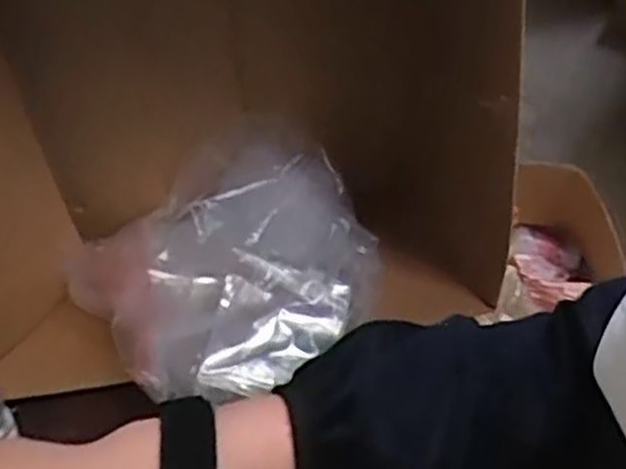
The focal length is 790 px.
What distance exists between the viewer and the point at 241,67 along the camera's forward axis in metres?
0.492

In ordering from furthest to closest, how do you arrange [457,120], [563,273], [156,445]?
[563,273], [457,120], [156,445]

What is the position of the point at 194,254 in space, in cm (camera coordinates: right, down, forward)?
(-6.7, 1.1, 44.8)

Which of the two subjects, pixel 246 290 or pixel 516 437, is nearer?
pixel 516 437

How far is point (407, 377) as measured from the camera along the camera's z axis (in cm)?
33.5

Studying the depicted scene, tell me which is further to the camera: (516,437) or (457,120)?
(457,120)

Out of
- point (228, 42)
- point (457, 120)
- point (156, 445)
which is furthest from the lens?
point (228, 42)

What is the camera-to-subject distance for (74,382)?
1.467 ft

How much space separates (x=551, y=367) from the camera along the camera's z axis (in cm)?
33.0

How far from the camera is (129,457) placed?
313 millimetres

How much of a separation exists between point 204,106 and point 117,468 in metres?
0.264

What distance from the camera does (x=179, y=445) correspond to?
1.183 ft

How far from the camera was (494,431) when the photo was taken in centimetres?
33.8

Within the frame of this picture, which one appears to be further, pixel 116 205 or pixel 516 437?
pixel 116 205

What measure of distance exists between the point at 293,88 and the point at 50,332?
20.3 centimetres

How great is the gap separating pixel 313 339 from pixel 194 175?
0.528ft

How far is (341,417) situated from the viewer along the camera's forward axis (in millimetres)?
316

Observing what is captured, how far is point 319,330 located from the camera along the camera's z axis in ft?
1.409

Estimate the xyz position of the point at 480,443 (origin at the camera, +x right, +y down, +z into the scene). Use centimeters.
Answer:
(7.3, 9.1, 33.9)

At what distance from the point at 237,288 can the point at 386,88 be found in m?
0.138

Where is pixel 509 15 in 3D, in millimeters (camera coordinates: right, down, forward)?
(82, -92, 326)

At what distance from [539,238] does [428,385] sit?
1379 mm

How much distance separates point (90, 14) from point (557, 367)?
0.334m
